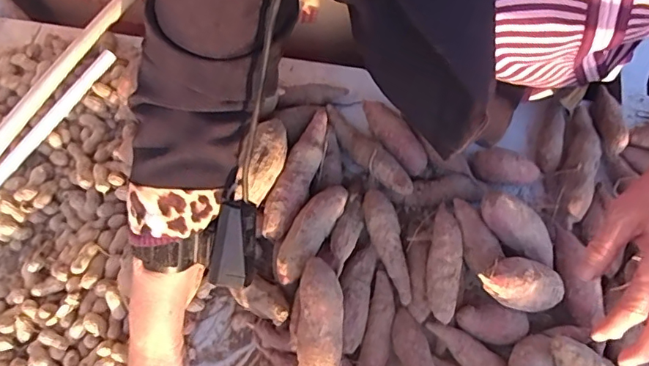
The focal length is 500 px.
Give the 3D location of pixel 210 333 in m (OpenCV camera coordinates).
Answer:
(-0.123, 0.163, 0.545)

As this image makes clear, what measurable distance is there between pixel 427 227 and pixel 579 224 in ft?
0.582

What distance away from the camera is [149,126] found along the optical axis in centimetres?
37.4

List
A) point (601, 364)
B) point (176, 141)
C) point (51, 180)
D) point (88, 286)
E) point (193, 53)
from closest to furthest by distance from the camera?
point (193, 53), point (176, 141), point (601, 364), point (88, 286), point (51, 180)

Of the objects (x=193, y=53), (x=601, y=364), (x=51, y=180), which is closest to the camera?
(x=193, y=53)

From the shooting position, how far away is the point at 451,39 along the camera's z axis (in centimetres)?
26.2

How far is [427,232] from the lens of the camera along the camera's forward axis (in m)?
0.530

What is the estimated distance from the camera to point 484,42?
27.4 cm

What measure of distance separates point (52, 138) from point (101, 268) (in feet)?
0.592

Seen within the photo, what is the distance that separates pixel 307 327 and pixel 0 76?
497mm

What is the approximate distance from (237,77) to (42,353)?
37.6 centimetres

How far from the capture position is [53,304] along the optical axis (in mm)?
540

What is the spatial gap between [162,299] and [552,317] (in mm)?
397

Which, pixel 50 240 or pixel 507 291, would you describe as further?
pixel 50 240

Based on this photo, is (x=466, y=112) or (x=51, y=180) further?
(x=51, y=180)

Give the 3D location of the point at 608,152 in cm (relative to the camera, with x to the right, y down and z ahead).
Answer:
(33.2, -3.6, 56.3)

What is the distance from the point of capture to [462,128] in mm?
360

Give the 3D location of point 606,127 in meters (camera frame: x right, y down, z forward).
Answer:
(0.336, -0.066, 0.574)

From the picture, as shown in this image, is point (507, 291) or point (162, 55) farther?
point (507, 291)

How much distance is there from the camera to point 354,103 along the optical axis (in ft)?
2.112

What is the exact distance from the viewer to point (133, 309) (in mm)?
409

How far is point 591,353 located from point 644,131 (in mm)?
286

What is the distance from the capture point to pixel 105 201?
0.578 metres
